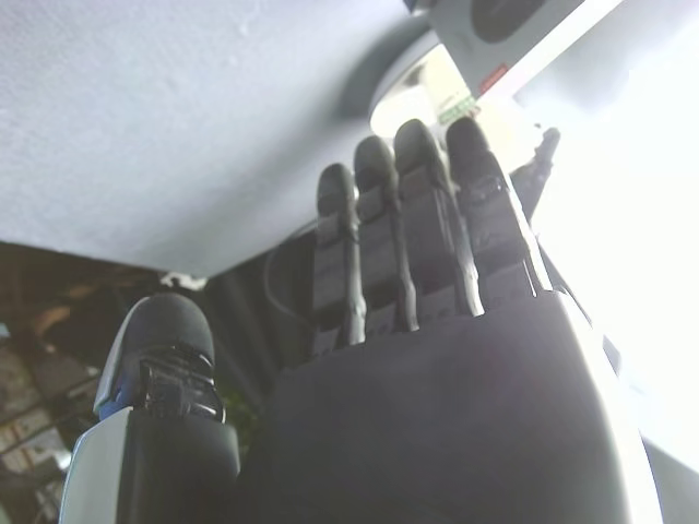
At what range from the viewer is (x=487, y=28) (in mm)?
195

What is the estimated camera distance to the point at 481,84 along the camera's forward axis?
0.206 meters

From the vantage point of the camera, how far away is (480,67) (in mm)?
203
